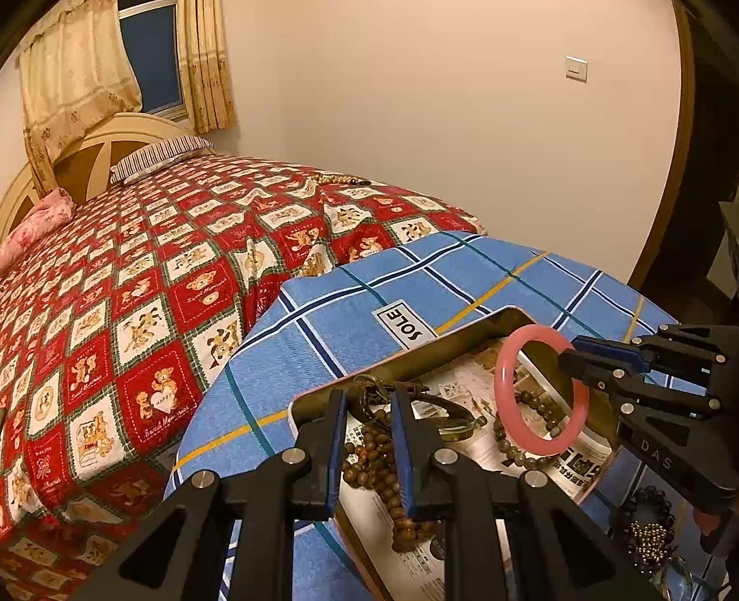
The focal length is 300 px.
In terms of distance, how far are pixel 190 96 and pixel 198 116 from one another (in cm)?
17.2

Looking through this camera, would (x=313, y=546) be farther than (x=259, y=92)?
No

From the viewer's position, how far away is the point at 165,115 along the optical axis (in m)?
1.347

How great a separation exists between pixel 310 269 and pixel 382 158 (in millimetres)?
1450

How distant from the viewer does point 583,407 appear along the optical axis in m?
0.143

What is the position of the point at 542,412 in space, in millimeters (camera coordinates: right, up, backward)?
(138, -86, -196)

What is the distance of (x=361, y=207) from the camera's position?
47.8 cm

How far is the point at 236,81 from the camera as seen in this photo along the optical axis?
5.154 ft

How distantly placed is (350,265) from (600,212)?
3.729 feet

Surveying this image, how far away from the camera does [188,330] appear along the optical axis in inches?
11.05

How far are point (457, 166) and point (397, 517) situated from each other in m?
1.432

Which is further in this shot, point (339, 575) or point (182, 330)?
point (182, 330)

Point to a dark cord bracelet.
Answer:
(377,388)

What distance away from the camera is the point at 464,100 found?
1.060 meters

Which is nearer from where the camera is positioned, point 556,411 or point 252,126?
point 556,411

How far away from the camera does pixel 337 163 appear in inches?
72.42

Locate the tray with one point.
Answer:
(489, 322)

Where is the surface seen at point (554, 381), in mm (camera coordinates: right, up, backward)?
(156, -65, -209)

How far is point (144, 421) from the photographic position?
0.670 feet
